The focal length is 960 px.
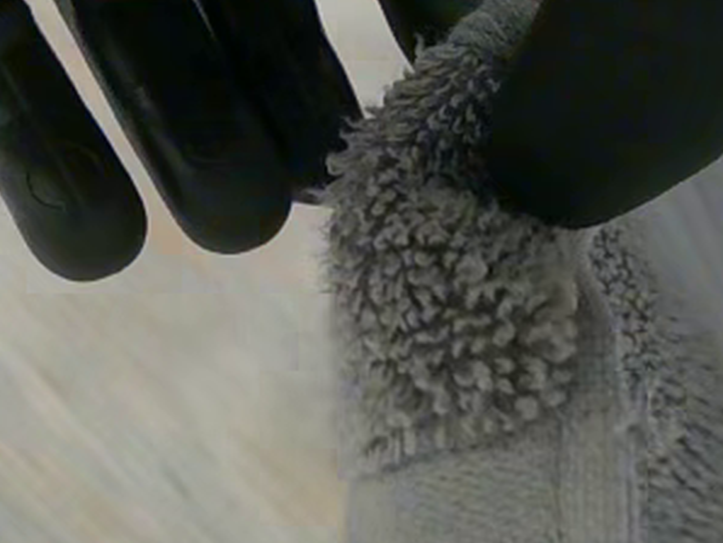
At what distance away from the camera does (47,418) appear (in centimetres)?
54.3

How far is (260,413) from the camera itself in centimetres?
52.1

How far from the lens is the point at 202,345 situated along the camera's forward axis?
0.53 meters

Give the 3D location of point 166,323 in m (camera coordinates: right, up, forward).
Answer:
(-0.111, -0.030, 0.541)

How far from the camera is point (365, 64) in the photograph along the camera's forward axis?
550mm

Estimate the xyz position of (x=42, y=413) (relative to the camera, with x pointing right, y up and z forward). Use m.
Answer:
(-0.184, -0.082, 0.544)

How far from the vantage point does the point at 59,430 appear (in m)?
0.54

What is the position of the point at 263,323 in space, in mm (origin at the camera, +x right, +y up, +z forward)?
(-55, -29, 531)

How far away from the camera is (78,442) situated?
0.54 m

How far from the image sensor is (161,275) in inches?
21.54

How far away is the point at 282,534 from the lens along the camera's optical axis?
19.93 inches

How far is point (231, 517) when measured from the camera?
51.3 cm
